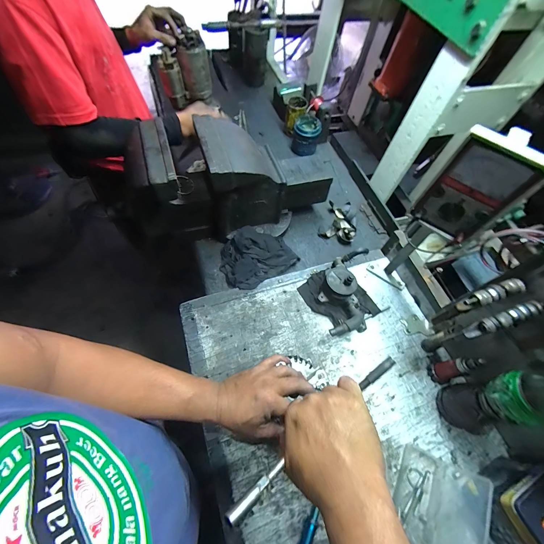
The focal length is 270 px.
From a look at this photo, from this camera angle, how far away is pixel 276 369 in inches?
17.97

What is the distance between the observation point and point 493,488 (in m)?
0.46

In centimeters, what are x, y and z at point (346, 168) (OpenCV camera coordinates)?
(28.0, -38.6, 100.8)

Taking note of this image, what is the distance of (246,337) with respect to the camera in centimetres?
62.8

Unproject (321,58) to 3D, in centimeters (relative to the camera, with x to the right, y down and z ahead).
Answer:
(22.7, -97.4, 122.5)

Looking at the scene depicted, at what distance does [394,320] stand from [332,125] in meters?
1.39

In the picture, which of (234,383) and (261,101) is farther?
(261,101)

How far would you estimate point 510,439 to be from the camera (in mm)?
564

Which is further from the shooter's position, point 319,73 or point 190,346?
point 319,73

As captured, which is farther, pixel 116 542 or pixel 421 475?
pixel 421 475

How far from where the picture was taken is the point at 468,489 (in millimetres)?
511

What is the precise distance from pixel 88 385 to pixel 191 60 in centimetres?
86.1

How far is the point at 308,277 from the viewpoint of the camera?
0.73m

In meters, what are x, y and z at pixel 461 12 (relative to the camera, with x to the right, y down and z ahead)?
(0.446, -0.609, 0.632)

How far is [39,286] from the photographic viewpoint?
1.60m

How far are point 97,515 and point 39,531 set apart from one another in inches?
1.89

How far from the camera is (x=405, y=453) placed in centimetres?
53.9

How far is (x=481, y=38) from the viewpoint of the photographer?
1.950ft

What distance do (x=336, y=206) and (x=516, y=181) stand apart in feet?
1.71

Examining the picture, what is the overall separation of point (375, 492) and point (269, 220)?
25.73 inches

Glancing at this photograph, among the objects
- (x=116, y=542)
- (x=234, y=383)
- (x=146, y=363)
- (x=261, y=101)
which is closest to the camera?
(x=116, y=542)

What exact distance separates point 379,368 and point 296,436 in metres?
0.12

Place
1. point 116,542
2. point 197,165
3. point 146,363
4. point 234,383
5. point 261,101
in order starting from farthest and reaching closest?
point 261,101 > point 197,165 > point 234,383 > point 146,363 > point 116,542
